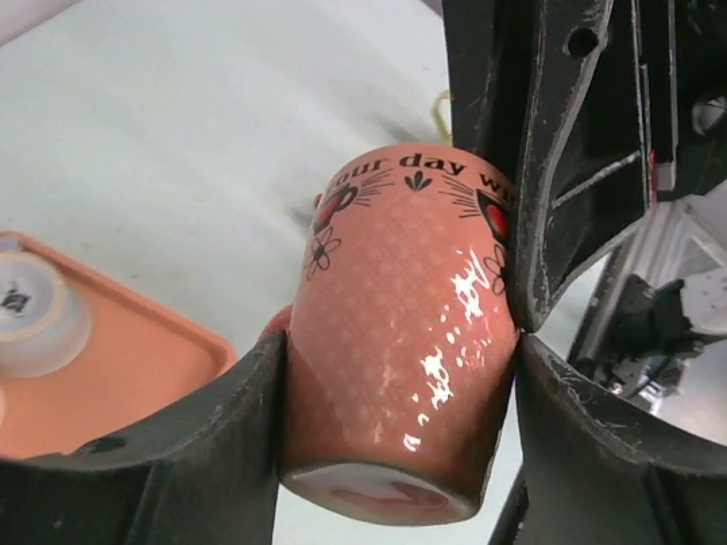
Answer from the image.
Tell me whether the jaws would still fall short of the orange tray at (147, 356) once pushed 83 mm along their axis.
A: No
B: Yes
B
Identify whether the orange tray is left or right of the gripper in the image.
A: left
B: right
A
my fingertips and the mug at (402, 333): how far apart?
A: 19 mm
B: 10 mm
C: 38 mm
C
